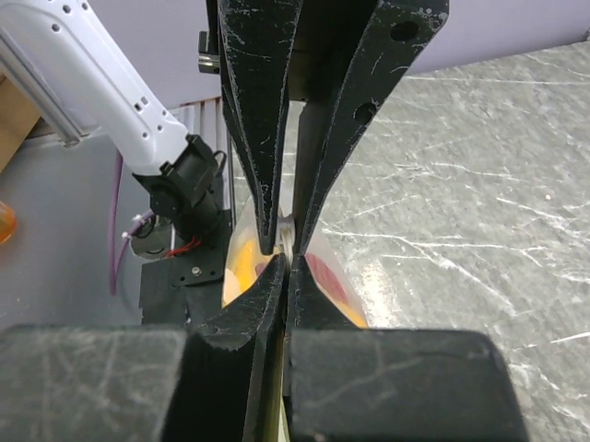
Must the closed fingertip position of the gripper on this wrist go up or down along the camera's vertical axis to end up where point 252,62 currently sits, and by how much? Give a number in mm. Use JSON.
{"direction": "up", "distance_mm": 66}

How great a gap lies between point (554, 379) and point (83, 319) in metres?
0.544

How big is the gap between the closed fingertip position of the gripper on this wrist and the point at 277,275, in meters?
0.033

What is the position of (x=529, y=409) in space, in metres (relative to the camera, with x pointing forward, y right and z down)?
(0.351, 0.223, 0.186)

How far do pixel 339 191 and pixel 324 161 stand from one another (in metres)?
0.398

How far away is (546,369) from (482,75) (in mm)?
511

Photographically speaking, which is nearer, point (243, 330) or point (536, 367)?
point (243, 330)

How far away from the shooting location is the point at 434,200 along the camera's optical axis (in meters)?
0.508

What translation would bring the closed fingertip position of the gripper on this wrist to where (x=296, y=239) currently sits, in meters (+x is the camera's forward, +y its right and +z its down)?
(0.022, 0.003, -0.009)

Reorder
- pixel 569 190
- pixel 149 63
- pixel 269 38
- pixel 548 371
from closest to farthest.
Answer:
pixel 269 38
pixel 548 371
pixel 569 190
pixel 149 63

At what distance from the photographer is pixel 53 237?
546 millimetres

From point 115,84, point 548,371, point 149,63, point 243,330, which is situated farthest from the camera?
point 149,63

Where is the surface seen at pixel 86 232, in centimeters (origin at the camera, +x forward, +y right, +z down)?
(54.3, -32.6, 2.0)

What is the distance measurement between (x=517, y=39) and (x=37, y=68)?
868 millimetres

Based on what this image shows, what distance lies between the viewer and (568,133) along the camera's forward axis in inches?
21.62

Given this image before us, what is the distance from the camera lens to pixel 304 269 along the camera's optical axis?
123mm

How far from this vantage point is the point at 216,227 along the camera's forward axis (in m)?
0.512

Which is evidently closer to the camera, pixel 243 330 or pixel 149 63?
pixel 243 330

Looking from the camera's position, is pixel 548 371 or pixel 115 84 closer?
pixel 115 84

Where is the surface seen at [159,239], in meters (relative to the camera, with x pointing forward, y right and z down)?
(0.517, -0.203, 0.030)

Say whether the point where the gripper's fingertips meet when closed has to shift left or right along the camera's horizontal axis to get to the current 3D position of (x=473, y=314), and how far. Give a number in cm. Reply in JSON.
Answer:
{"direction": "right", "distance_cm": 20.0}

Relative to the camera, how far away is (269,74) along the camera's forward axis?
0.113m

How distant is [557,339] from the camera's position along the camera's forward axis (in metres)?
0.384

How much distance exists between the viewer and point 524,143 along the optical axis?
21.64 inches

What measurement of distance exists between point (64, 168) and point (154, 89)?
21.3 cm

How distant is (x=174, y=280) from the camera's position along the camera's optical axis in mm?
472

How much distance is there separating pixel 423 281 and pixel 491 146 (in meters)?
0.261
